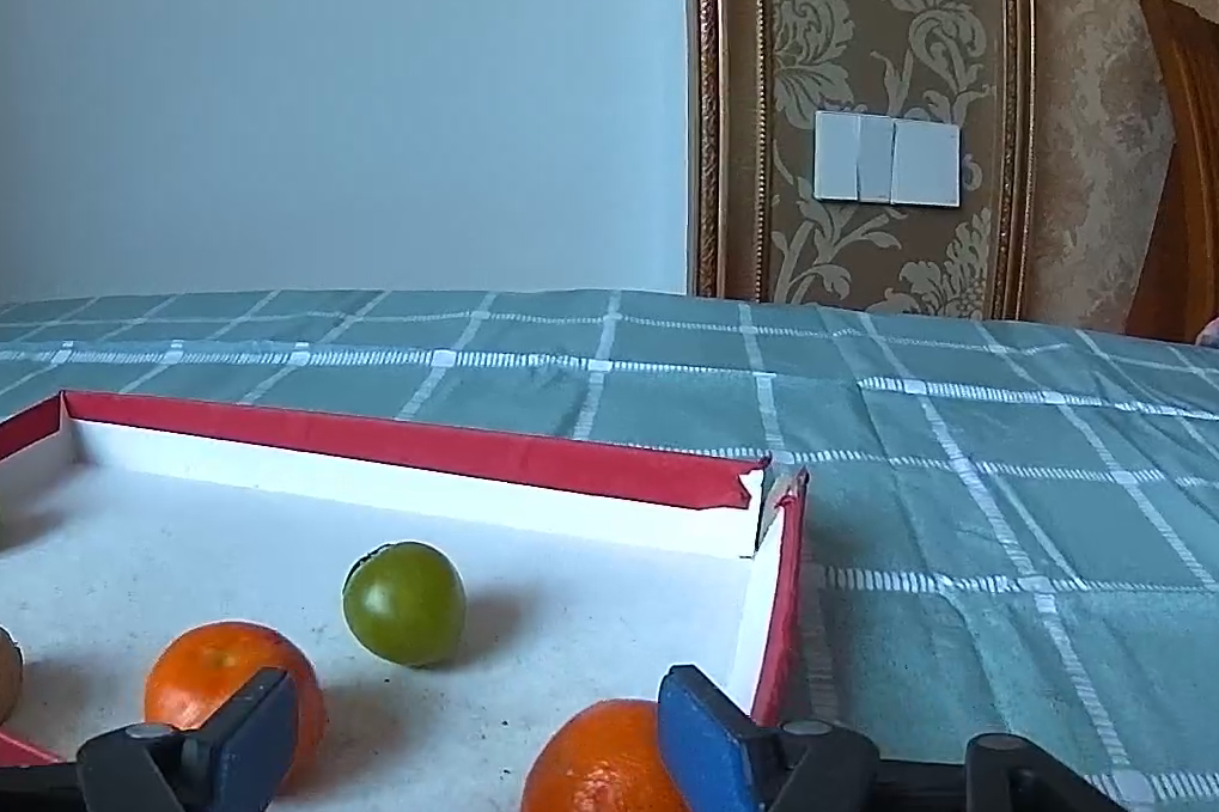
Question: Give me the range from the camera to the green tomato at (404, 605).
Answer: 9.6 inches

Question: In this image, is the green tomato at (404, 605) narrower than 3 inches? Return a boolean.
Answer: True

